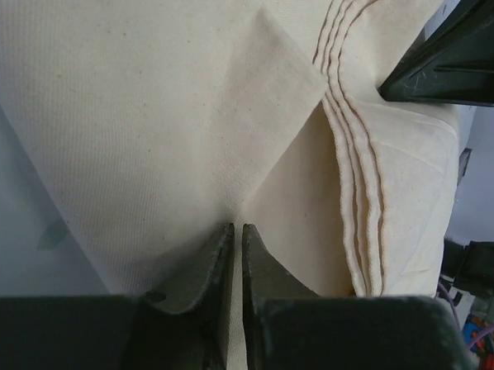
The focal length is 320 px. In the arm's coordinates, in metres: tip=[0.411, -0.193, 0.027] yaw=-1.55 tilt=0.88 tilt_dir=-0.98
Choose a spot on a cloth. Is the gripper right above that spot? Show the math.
Cloth: at (178, 105)
Spot straight below the gripper: (230, 222)
Error right in the image ≈ -0.019 m
Error up in the image ≈ 0.056 m
Image right, in the arm's axes = (cos(yaw), sin(yaw)) = (cos(-1.55), sin(-1.55)) = (0.021, -1.000)
Image up, in the arm's axes = (-sin(yaw), cos(yaw)) = (1.000, 0.021)
Move = error right * image right + error up * image up = -0.019 * (0.021, -1.000) + 0.056 * (1.000, 0.021) = (0.056, 0.020) m
New position = tip + move = (0.411, -0.193) + (0.056, 0.020) = (0.467, -0.173) m
Distance to move = sqrt(0.056^2 + 0.020^2) = 0.059 m
Lined up (within 0.02 m)? 0.059 >= 0.02, so no
